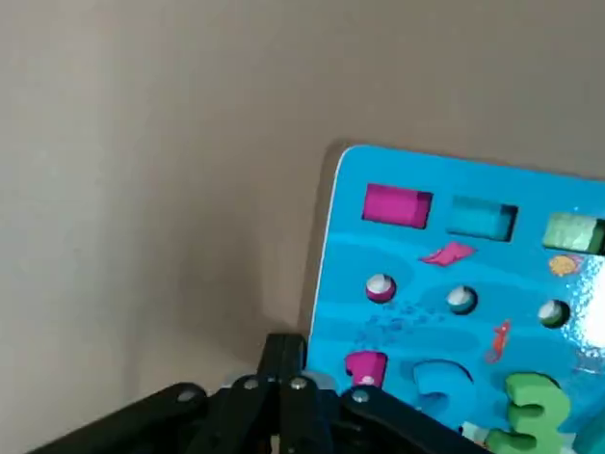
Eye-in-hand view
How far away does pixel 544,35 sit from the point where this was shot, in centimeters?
13.0 centimeters, roughly.

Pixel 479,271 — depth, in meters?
The depth is 0.137 meters.

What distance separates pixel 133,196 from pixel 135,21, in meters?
Best guess: 0.063 meters.

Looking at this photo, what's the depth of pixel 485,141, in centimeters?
Looks like 13.6 centimeters.

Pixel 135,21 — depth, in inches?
5.3 inches, roughly.

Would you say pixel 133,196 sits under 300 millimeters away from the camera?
yes

